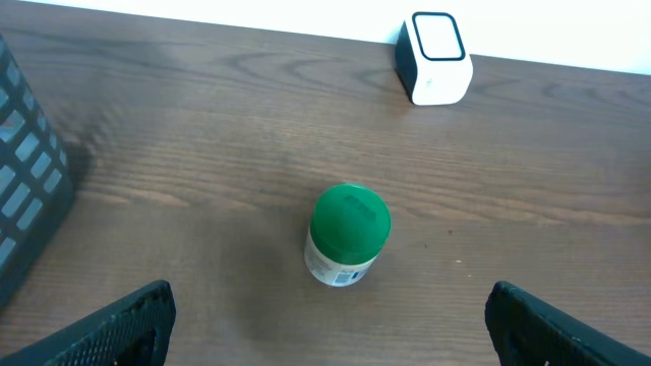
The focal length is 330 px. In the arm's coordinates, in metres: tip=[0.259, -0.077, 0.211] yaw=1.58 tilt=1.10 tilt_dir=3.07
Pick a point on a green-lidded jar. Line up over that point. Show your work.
Green-lidded jar: pixel (349, 230)
Going straight down, the gripper lands: below the image
Error right in the image ~ 0.040 m
Error up in the image ~ 0.099 m
Image right, in the arm's axes = (cos(yaw), sin(yaw)) = (cos(1.58), sin(1.58)) = (-0.009, 1.000)
Image up, in the arm's axes = (-sin(yaw), cos(yaw)) = (-1.000, -0.009)
Move = error right * image right + error up * image up = 0.040 * (-0.009, 1.000) + 0.099 * (-1.000, -0.009) = (-0.099, 0.039) m
New position = tip + move = (0.259, -0.077) + (-0.099, 0.039) = (0.160, -0.038) m
Distance to move = sqrt((-0.099)**2 + 0.039**2) = 0.106 m
Lined up before the move (within 0.02 m)? 0.106 >= 0.02, so no
